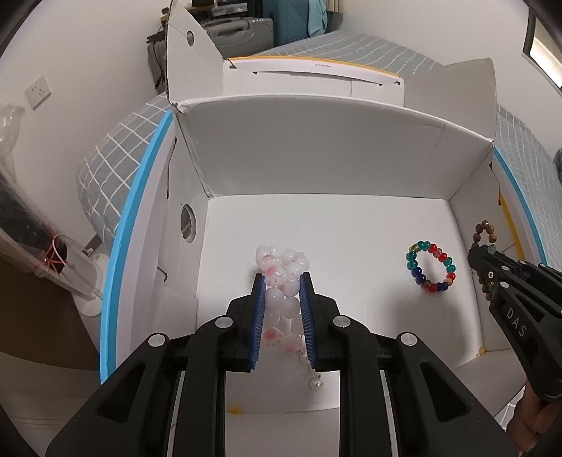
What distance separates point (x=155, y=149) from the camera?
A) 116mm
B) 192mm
A) 116mm
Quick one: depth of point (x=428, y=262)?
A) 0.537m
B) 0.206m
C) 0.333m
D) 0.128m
B) 0.206m
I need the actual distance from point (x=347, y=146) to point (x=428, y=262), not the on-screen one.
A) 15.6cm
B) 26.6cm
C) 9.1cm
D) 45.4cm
A) 15.6cm
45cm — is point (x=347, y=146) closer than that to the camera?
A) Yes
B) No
A) Yes
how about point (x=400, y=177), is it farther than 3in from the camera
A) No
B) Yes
B) Yes
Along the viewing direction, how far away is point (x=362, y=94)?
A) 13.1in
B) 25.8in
A) 13.1in
